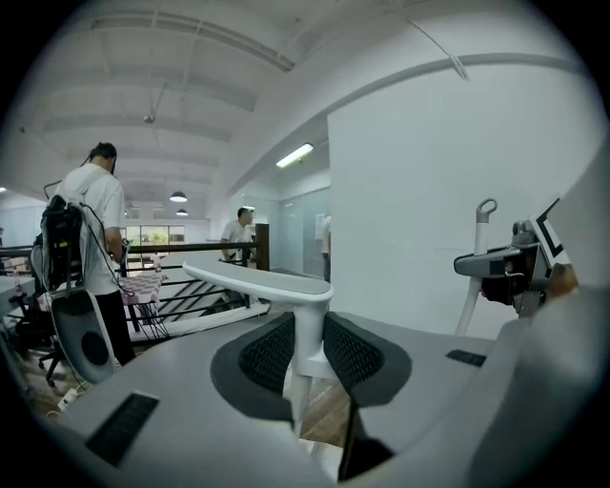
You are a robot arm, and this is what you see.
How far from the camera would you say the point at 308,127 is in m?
1.13
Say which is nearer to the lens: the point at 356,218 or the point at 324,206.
point at 356,218
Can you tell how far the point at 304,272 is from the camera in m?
4.04
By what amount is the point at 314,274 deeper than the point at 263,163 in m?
1.94
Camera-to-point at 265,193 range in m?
4.42
